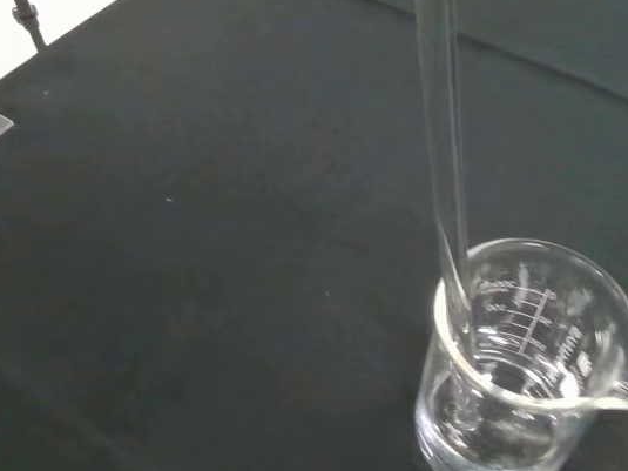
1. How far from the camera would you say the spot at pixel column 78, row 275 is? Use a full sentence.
From where the picture was taken, the spot at pixel column 78, row 275 is about 37.1 cm away.
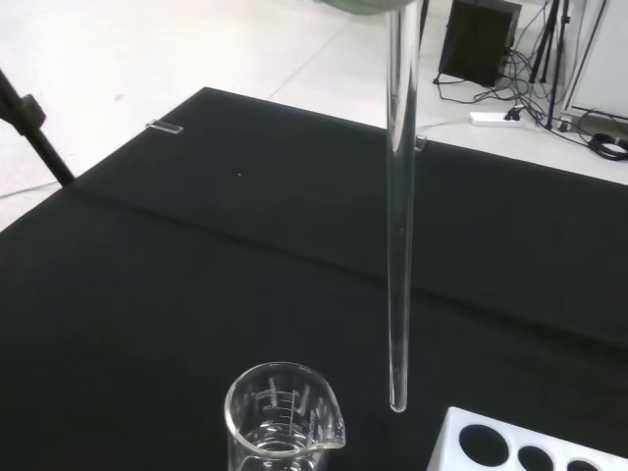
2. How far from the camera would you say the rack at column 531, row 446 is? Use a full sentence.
From where the picture was taken, the rack at column 531, row 446 is about 37.1 cm away.
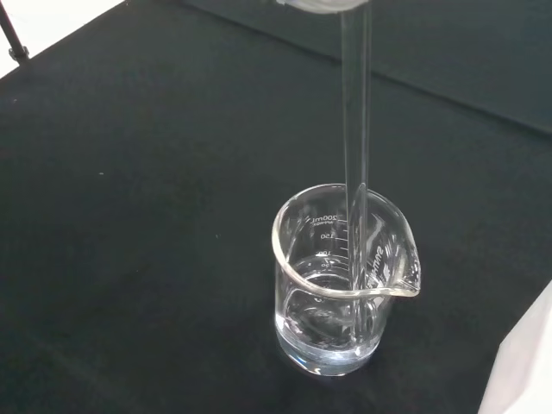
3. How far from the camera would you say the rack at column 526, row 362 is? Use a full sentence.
From where the picture was taken, the rack at column 526, row 362 is about 24.6 cm away.
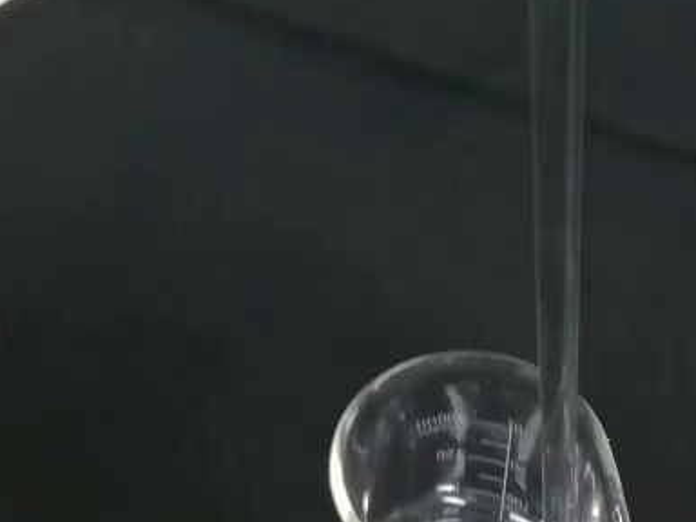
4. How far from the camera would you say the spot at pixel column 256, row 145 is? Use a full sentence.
From where the picture was taken, the spot at pixel column 256, row 145 is about 49.8 cm away.
